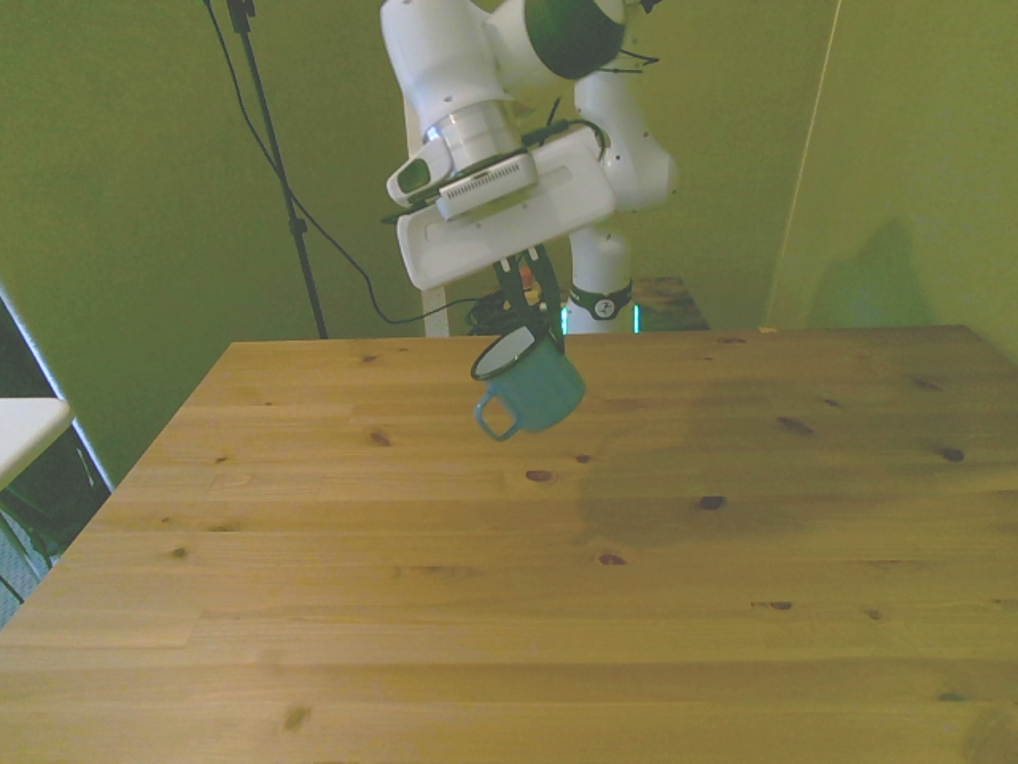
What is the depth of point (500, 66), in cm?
56.8
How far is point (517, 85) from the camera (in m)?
0.574
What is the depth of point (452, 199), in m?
0.555
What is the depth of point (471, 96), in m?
0.522
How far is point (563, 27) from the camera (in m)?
0.515
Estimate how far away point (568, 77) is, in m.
0.561
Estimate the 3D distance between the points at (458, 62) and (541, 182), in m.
0.119
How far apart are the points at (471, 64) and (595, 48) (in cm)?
10.7
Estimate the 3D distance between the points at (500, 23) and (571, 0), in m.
0.076
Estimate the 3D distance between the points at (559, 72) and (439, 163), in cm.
13.7
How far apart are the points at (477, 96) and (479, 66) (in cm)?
3.0
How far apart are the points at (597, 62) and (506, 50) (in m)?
0.083
